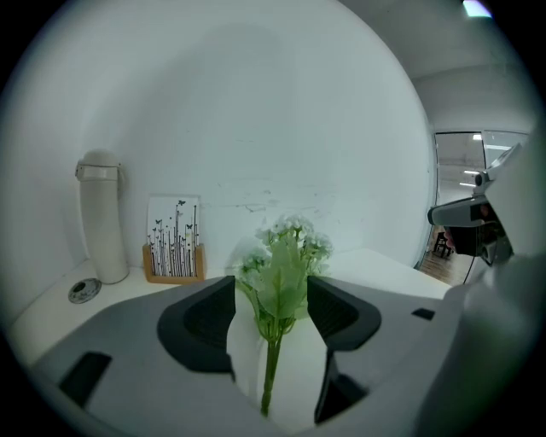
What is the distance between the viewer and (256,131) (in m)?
0.208

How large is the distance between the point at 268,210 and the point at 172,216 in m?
0.170

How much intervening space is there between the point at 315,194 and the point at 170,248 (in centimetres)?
30.4

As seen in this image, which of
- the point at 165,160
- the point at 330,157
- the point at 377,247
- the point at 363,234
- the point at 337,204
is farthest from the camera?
the point at 377,247

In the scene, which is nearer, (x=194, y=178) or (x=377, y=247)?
(x=194, y=178)

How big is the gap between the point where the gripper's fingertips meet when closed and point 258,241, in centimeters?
14.7

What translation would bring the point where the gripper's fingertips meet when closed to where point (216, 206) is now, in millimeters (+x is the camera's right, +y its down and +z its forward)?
(-106, -70, 101)

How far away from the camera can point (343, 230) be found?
13.37 inches

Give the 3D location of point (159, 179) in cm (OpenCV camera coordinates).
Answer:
(-18.7, -6.1, 16.6)

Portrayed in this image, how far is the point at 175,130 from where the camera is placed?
158 mm

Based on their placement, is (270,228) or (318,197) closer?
(270,228)

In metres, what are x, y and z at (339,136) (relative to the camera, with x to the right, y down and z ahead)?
(0.171, -0.205, 0.277)

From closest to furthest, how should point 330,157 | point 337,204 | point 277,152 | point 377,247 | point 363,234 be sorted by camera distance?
point 277,152 < point 330,157 < point 337,204 < point 363,234 < point 377,247

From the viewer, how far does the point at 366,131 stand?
31.4 cm

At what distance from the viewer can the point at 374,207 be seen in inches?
15.32

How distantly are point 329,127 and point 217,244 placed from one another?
362 millimetres

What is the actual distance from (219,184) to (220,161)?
0.039m

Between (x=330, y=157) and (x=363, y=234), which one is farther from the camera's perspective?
(x=363, y=234)

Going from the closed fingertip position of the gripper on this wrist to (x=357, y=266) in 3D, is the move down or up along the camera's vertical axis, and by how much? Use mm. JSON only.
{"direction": "down", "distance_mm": 87}

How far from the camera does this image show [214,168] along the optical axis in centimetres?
19.7

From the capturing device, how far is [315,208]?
287 millimetres

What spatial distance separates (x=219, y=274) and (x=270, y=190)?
0.188 meters

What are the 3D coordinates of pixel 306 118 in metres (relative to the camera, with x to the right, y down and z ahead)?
(0.073, -0.215, 0.236)

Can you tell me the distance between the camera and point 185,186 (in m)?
0.186

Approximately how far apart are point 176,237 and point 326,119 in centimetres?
40.2

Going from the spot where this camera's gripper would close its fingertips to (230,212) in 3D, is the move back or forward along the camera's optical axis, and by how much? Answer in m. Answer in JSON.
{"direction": "forward", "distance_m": 0.112}

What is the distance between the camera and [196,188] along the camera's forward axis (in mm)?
193
